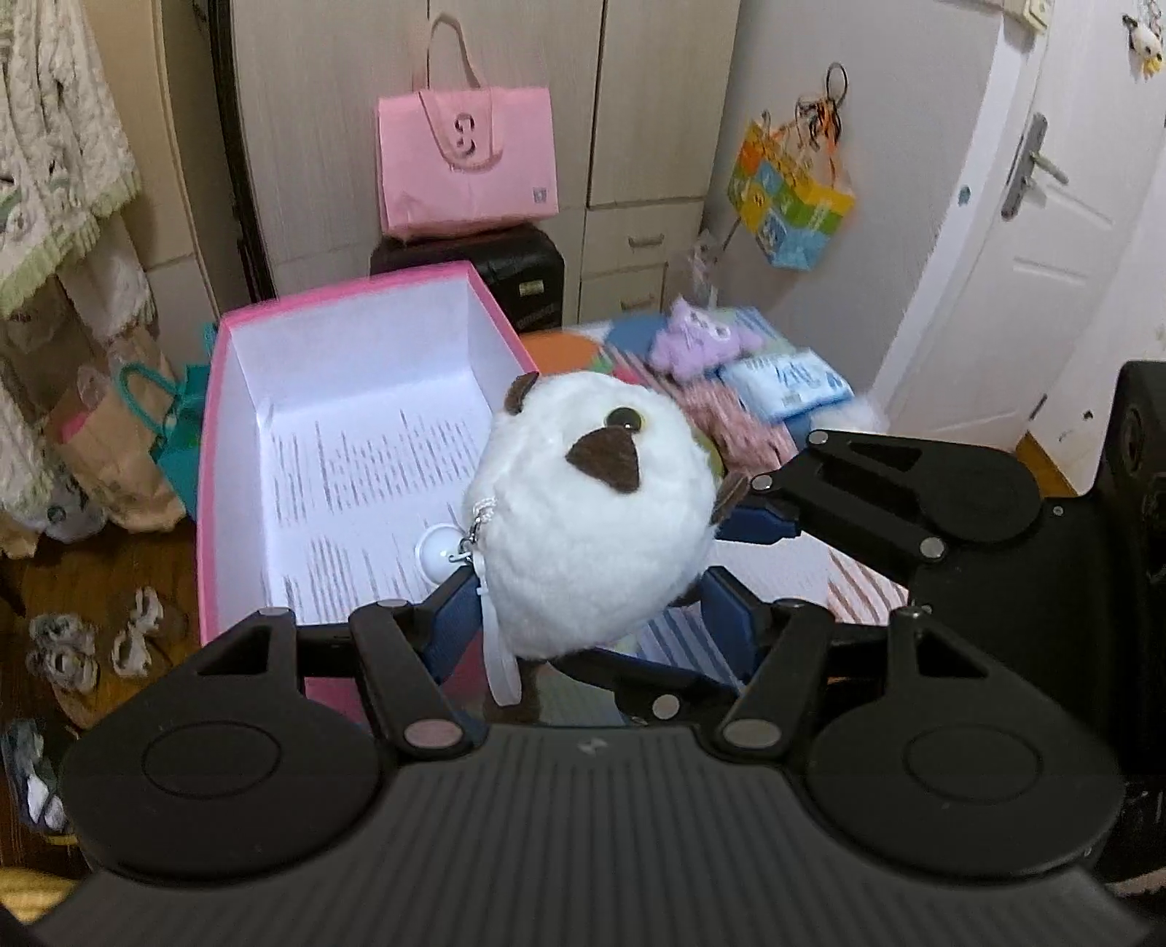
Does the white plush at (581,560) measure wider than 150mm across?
Nope
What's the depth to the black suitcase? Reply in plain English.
From the lens, the black suitcase is about 920mm away.
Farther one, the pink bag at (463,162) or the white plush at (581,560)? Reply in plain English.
Of the pink bag at (463,162) and the white plush at (581,560), the more distant from the viewpoint is the pink bag.
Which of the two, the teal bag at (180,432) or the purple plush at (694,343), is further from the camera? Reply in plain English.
Given the teal bag at (180,432) and the purple plush at (694,343), the farther one from the lens is the teal bag.
